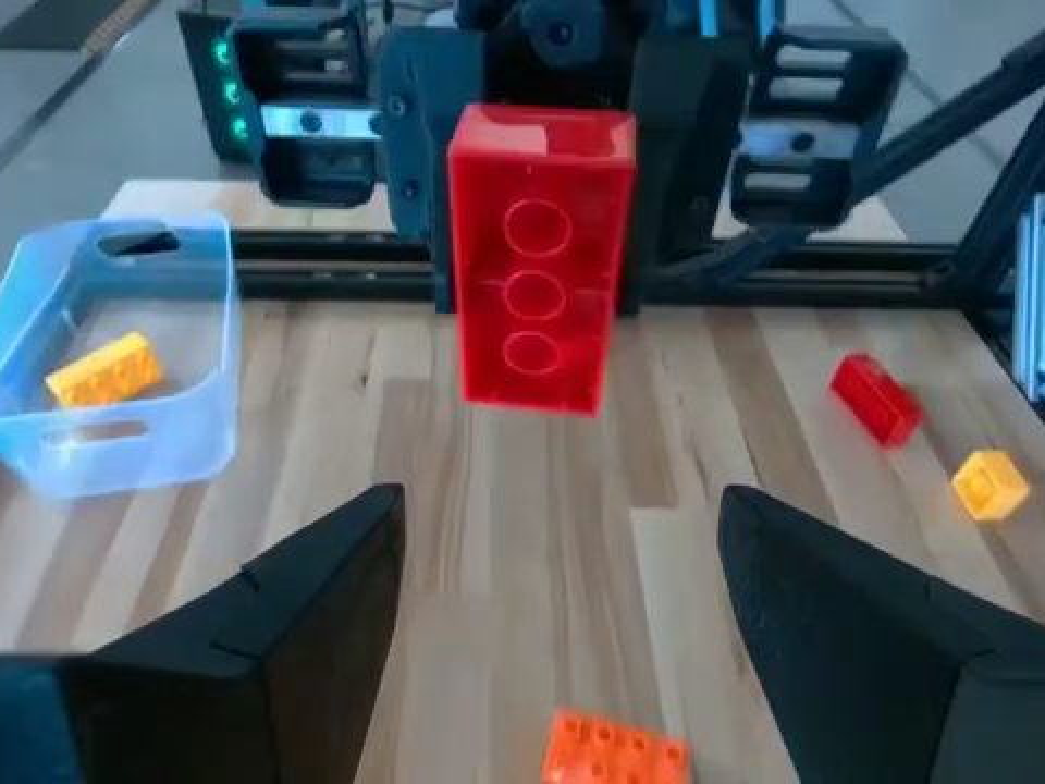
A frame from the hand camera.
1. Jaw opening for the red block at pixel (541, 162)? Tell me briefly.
Looks like 3.2 cm.
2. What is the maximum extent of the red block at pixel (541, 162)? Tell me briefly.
Approximately 6.5 cm.
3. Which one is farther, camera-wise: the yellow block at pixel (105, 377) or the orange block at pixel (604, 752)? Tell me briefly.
Farther: the yellow block
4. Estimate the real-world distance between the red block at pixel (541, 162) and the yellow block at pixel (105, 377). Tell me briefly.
~43.9 cm
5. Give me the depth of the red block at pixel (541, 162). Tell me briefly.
It's about 12.3 cm away.
